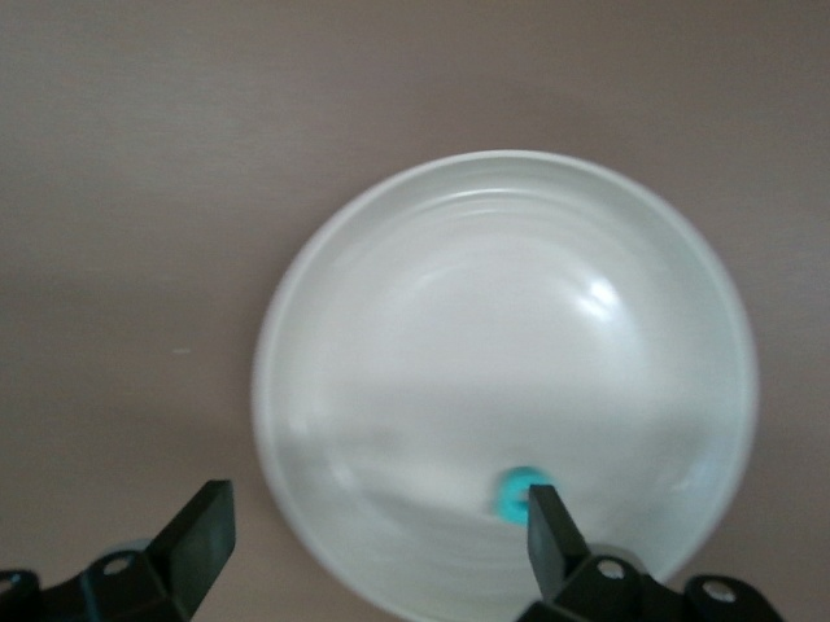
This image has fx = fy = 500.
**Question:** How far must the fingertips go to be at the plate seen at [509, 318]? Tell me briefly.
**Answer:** 94 millimeters, roughly.

